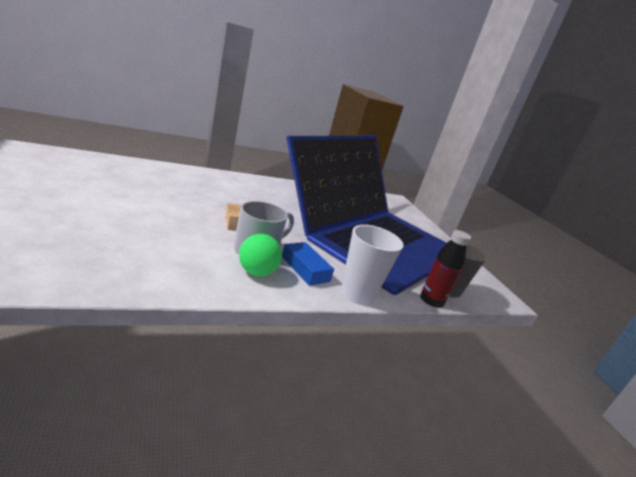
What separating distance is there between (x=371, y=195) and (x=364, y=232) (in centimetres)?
34.8

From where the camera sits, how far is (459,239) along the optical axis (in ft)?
2.22

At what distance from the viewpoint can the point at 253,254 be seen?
628 millimetres

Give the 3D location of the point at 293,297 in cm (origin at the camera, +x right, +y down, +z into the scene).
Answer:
(-3.8, 9.3, 64.1)

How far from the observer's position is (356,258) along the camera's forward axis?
637 millimetres

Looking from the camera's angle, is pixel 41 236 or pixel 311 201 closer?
pixel 41 236

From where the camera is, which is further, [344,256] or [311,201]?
[311,201]

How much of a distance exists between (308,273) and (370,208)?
0.38m

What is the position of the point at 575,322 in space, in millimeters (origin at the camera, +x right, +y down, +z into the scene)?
(1395, 454, 2206)

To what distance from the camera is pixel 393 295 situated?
723mm

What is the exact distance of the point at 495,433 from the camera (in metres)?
1.35

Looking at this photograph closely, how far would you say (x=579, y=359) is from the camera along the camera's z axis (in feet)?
6.20

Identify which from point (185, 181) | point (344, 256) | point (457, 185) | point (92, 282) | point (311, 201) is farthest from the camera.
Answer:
point (457, 185)

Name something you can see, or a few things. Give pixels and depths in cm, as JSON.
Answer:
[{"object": "bottle", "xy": [445, 270], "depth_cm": 69.3}, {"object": "ball", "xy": [260, 254], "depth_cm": 62.7}, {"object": "mug", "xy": [261, 227], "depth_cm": 67.7}, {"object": "cup", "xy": [369, 262], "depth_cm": 62.6}]

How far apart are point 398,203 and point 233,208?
1.851ft

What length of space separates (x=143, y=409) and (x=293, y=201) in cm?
70.0

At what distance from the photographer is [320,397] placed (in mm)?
1297

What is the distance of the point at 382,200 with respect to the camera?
3.436 ft
